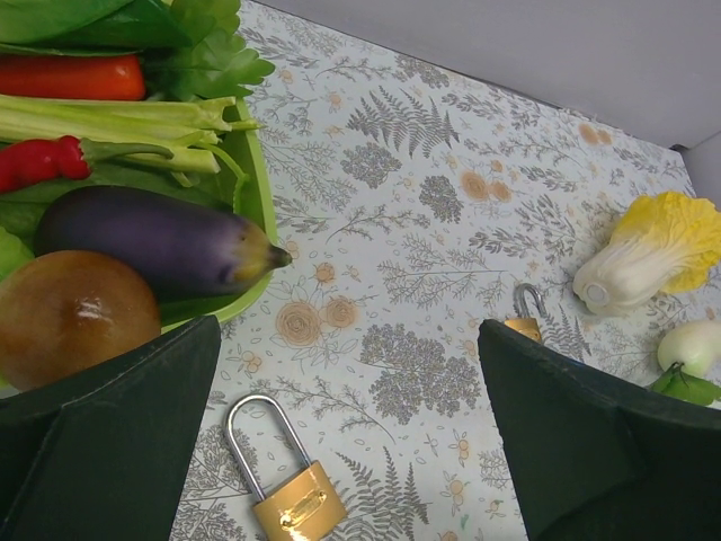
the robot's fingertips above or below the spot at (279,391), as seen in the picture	above
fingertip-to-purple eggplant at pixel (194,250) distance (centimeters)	13.8
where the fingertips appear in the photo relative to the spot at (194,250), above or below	below
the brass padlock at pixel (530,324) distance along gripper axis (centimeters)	17.8
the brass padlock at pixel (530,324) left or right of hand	right
